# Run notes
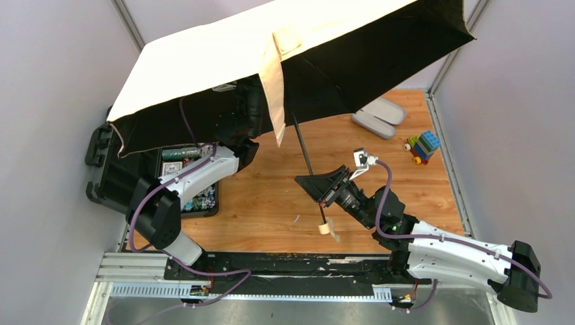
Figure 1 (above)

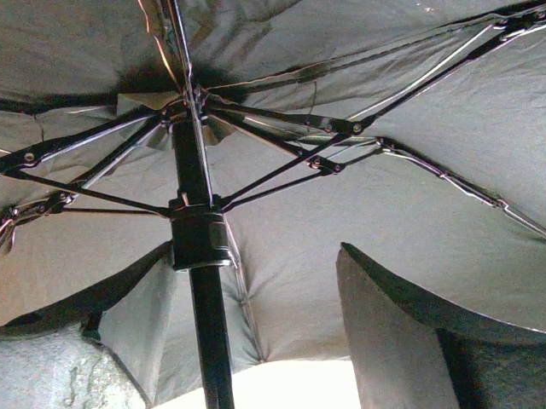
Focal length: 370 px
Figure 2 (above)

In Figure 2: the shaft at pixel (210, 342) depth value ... 0.123 m.
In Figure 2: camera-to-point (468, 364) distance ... 0.058 m.
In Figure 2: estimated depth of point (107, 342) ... 0.079 m.
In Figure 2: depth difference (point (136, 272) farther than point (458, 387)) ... 0.048 m.
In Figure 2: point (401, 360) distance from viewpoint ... 0.084 m.
